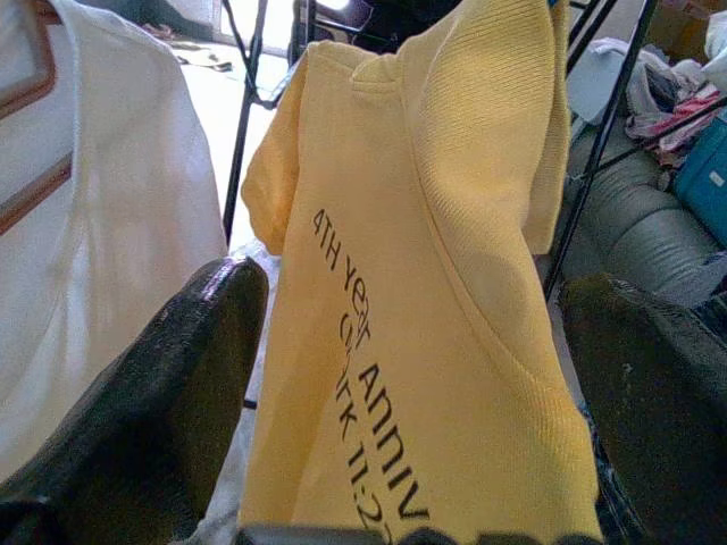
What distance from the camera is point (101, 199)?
0.303 meters

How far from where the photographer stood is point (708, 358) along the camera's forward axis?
0.065 m

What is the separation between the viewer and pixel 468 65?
123mm

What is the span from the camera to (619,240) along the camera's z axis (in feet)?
3.409

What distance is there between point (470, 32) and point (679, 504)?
0.369ft

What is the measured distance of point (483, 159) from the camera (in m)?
0.128

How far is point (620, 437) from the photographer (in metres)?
0.083

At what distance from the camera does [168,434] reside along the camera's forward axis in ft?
0.200

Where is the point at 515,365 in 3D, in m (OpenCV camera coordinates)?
(0.033, 0.021, 0.098)

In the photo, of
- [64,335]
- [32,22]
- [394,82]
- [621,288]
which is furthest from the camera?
[64,335]

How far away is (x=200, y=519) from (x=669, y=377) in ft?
0.251

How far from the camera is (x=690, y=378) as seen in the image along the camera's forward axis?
0.216ft

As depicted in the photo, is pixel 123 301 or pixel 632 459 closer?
pixel 632 459

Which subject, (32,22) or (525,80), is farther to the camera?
(32,22)

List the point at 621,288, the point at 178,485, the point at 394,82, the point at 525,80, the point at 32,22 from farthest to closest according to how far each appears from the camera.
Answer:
the point at 32,22 > the point at 394,82 > the point at 525,80 > the point at 621,288 > the point at 178,485

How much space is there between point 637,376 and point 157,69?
14.57 inches

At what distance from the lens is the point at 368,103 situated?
203 mm

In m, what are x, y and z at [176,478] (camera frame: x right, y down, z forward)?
(-0.026, 0.030, 0.065)

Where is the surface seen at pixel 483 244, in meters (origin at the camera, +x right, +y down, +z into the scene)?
(0.031, -0.006, 0.117)

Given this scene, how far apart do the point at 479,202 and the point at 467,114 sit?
0.025 metres

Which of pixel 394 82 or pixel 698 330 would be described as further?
pixel 394 82

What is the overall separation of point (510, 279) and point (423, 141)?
4.8 cm
